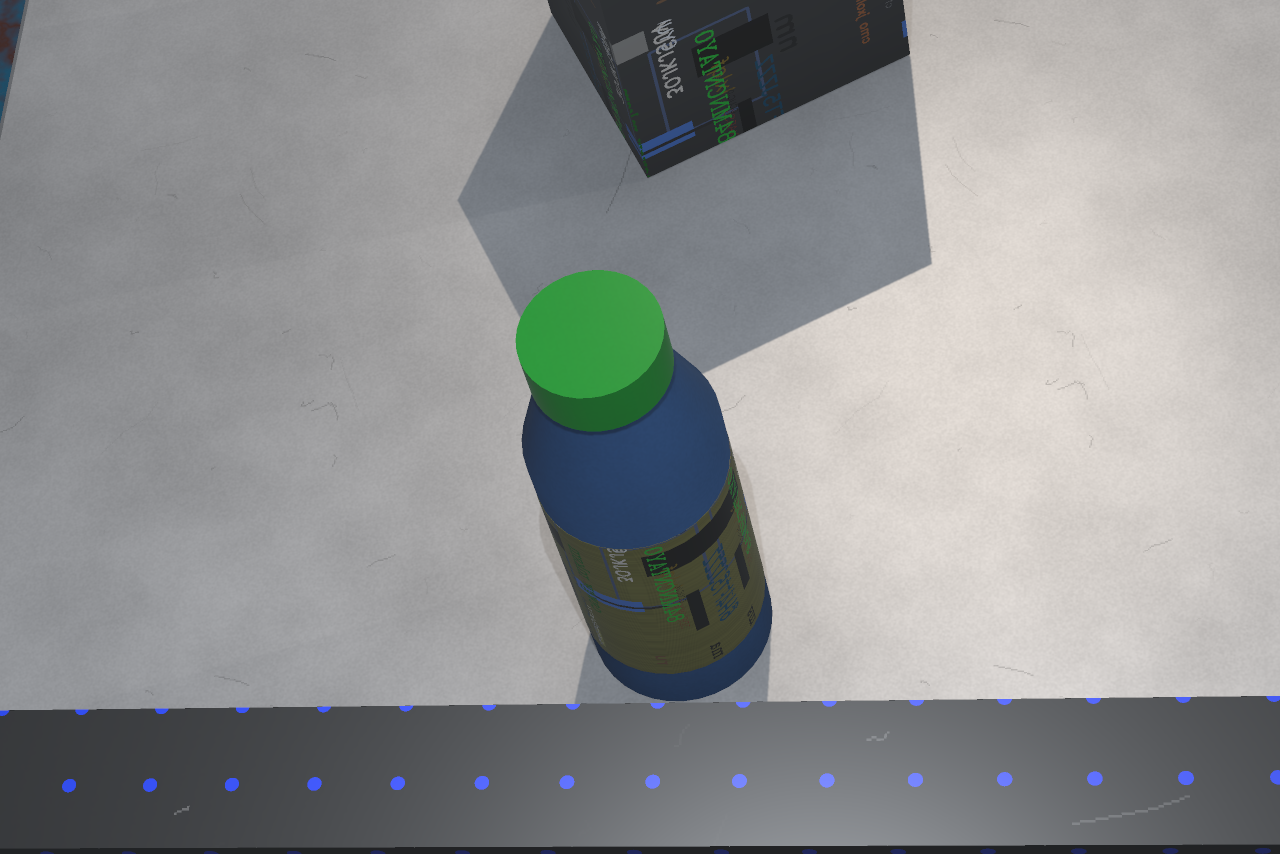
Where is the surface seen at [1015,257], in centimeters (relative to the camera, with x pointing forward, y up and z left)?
(72.9, 4.2, -9.3)

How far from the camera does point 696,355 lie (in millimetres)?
729

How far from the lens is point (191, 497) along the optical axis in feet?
2.400

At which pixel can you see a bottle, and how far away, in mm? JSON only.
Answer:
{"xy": [640, 489], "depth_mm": 602}

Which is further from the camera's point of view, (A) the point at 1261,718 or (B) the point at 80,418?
(B) the point at 80,418

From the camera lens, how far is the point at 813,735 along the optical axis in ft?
1.242

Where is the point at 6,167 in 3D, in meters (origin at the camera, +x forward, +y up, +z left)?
(0.794, 0.070, 0.171)

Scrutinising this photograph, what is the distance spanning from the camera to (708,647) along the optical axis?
66.3 centimetres

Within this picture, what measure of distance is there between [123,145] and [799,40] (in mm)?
187

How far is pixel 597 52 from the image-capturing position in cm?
74.0

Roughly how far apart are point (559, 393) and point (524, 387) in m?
0.154

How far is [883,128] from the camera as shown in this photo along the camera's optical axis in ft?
2.477

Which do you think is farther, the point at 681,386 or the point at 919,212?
the point at 919,212

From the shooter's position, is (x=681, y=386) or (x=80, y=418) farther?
(x=80, y=418)

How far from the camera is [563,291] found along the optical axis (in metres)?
0.591

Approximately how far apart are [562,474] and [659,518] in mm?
23

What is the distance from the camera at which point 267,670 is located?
27.70 inches

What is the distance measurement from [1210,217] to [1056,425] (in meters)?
0.069
